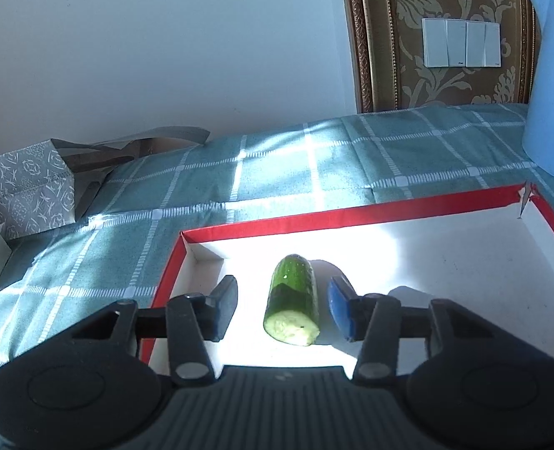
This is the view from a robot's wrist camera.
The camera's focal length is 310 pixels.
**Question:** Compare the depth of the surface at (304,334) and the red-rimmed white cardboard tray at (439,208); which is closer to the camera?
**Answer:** surface at (304,334)

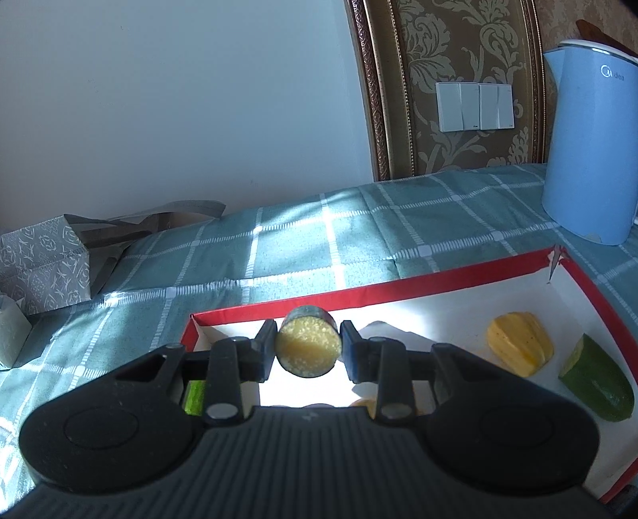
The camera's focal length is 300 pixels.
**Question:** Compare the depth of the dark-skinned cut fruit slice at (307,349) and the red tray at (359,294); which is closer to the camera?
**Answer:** dark-skinned cut fruit slice

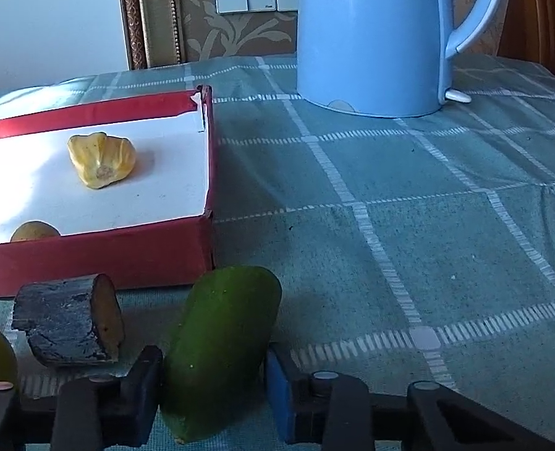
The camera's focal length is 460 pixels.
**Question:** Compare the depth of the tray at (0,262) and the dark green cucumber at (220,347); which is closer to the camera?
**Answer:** dark green cucumber

